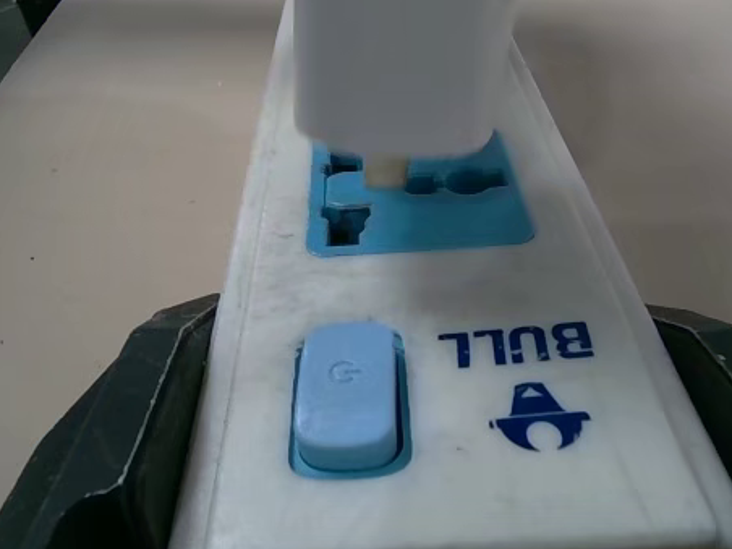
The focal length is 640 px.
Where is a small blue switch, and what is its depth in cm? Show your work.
Position in the image: (344, 413)
Edges: (345, 324), (345, 470)
Apparent size = 470 − 324 = 146 px
Real size ≈ 1.6 cm
Depth = focal length × real size ÷ apparent size = 640 × 1.6 ÷ 146 = 7.0 cm
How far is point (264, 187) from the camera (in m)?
0.101
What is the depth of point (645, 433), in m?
0.063
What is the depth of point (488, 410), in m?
0.066
